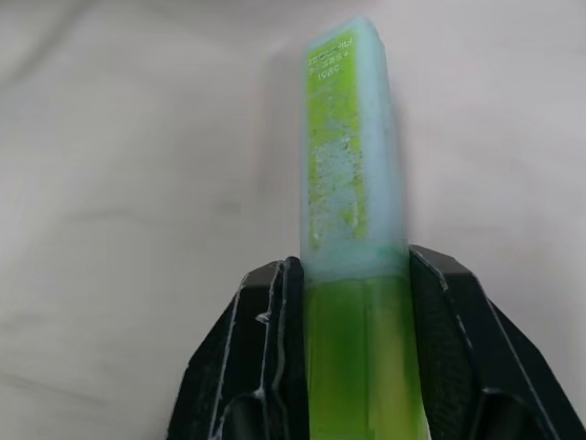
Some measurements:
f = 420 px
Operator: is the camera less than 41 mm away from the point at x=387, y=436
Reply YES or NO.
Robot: NO.
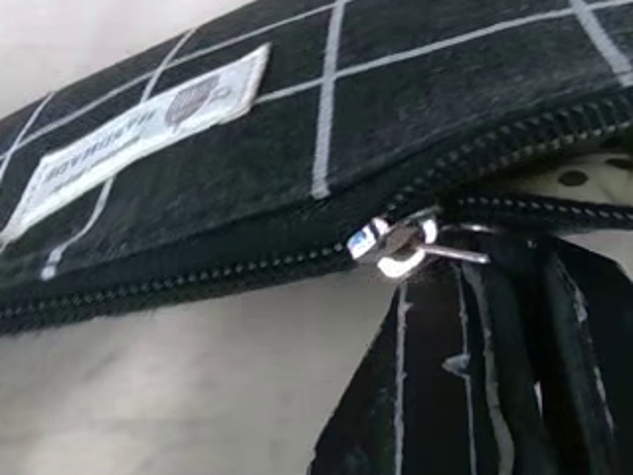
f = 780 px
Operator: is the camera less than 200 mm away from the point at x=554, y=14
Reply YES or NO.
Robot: YES.
